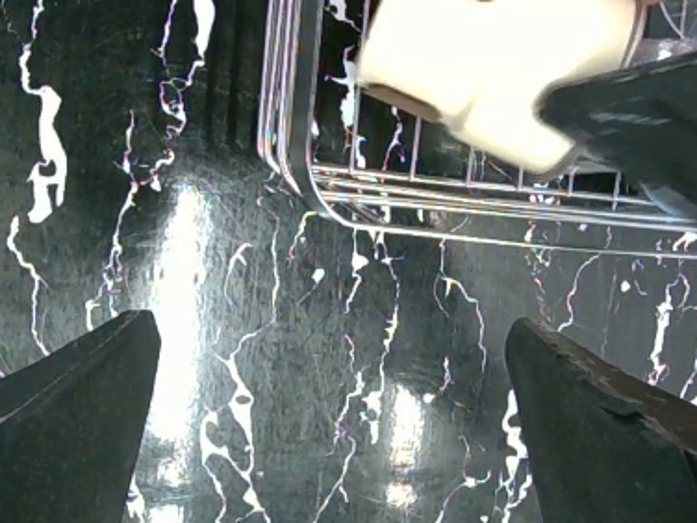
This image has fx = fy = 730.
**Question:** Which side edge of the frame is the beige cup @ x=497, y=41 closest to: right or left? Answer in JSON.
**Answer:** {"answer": "right"}

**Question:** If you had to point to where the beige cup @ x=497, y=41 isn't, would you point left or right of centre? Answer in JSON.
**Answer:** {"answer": "left"}

